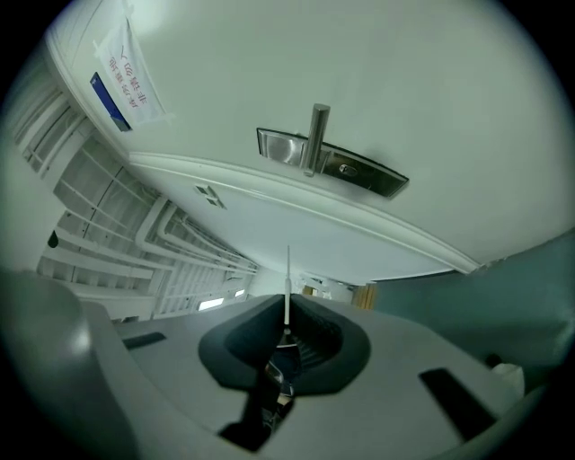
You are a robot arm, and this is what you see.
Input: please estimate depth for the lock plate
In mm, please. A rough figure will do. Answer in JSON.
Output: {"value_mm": 260}
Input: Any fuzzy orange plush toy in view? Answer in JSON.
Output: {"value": false}
